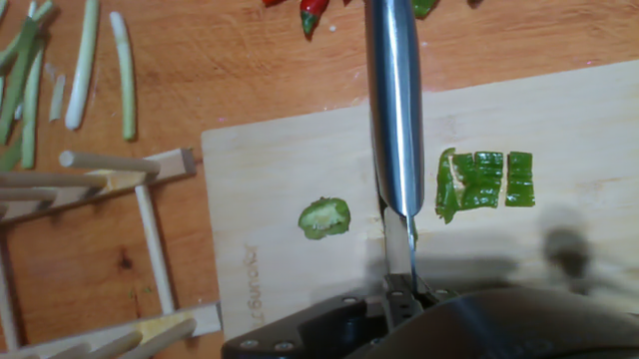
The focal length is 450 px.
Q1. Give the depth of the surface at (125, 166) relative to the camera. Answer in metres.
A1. About 0.284m.

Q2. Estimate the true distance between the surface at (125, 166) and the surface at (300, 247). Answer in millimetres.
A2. About 125mm.

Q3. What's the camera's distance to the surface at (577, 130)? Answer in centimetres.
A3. About 29.5cm.

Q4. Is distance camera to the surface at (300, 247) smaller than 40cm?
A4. Yes.

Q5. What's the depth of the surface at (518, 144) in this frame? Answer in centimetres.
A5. About 29.8cm.

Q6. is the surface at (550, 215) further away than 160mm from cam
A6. Yes.

